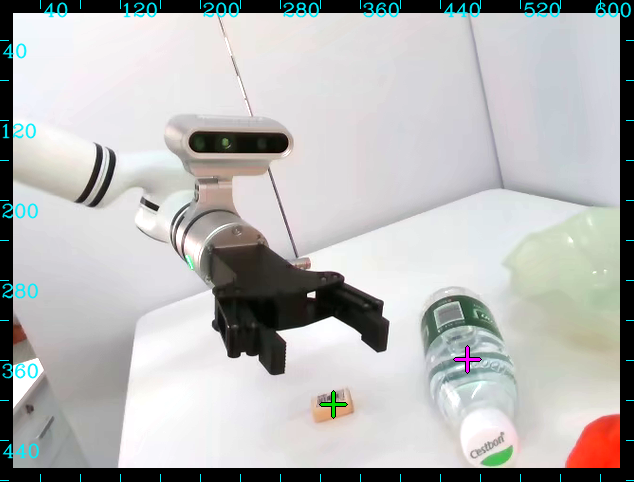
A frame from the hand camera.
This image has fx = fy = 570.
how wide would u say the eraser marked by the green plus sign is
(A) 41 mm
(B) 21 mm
(B) 21 mm

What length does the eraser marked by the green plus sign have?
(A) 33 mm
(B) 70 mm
(A) 33 mm

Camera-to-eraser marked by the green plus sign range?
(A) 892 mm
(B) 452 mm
(B) 452 mm

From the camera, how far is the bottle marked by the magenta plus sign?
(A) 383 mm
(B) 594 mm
(A) 383 mm

